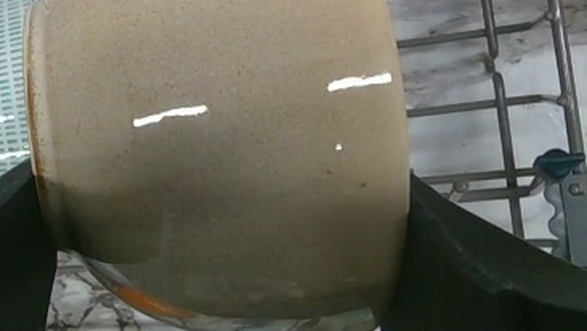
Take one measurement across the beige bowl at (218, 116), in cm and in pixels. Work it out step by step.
Actual size: about 6.0 cm
Opposite edges: (30, 110), (399, 79)
Size in pixels = sqrt((399 - 30)^2 + (110 - 79)^2) = 370 px
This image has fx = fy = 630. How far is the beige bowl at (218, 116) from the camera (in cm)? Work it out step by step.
Depth = focal length * actual size / size in pixels = 630 * 6.0 / 370 = 10.2 cm
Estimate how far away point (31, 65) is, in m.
0.105
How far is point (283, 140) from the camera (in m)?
0.096
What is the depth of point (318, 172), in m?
0.096
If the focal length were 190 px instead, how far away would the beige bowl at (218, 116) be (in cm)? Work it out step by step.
Depth = focal length * actual size / size in pixels = 190 * 6.0 / 370 = 3.1 cm
